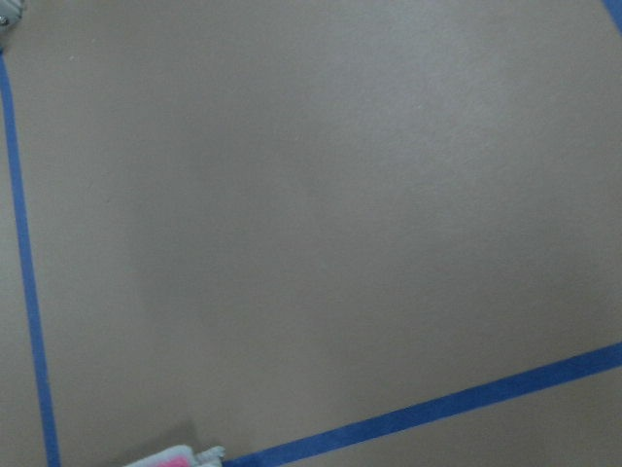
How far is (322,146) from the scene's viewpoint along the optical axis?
11.15 inches

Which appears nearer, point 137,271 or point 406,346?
point 406,346

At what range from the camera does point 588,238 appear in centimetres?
23.3

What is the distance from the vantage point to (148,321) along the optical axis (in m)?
0.291

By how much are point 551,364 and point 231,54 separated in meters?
0.275

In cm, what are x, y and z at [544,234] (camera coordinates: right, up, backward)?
(12.5, -0.2, -23.9)

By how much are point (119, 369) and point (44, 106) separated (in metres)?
0.215

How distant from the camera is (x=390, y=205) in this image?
26.4 centimetres

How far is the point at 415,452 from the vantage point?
0.235m

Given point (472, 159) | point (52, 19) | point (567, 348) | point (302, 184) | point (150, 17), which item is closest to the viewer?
point (567, 348)

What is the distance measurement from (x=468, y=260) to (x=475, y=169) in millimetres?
52

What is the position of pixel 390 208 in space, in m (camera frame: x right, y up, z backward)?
(0.047, 0.014, -0.264)

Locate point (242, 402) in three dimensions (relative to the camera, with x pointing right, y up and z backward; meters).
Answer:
(-0.041, -0.100, -0.265)

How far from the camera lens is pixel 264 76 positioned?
0.304 meters

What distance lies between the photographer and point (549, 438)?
0.221m

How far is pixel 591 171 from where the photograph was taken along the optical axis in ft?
0.783

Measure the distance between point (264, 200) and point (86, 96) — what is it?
0.570ft

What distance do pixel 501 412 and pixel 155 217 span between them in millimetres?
239

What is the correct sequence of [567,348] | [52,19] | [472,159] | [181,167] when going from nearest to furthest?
[567,348], [472,159], [181,167], [52,19]

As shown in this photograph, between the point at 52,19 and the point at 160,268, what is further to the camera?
the point at 52,19

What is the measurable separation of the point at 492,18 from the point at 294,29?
0.126 meters

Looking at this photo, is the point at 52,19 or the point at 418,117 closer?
the point at 418,117

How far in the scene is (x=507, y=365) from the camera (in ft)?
0.761
